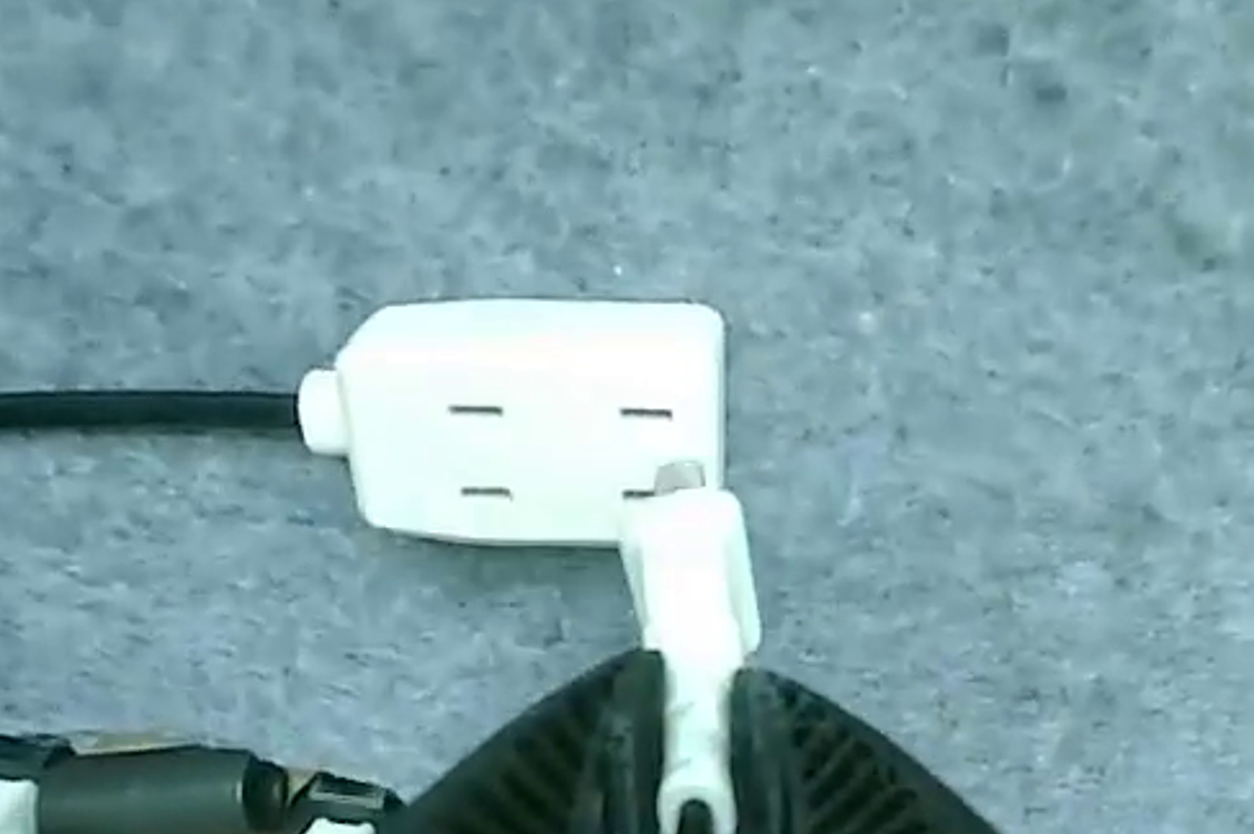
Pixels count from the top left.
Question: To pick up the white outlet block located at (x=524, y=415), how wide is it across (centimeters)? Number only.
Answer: 3.2

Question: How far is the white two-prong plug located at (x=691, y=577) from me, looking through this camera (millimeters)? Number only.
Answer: 140

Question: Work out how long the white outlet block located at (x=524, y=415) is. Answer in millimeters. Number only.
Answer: 56

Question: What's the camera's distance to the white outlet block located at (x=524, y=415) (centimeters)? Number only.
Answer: 14.8

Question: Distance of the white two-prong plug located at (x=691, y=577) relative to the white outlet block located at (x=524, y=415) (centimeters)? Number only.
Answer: 3.1

